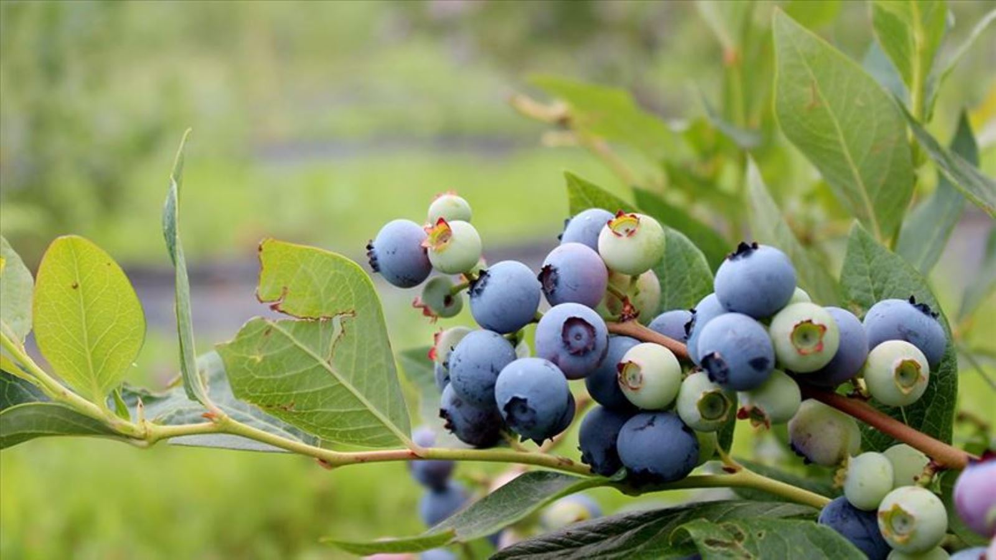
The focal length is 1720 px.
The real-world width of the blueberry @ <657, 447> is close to 1.4 cm.
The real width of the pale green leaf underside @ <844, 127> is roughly 2.3 cm.
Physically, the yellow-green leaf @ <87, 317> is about 3.3 cm in length.
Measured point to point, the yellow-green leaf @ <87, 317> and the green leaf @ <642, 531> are 11.4 cm apart.
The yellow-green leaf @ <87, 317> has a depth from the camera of 33.0 cm.
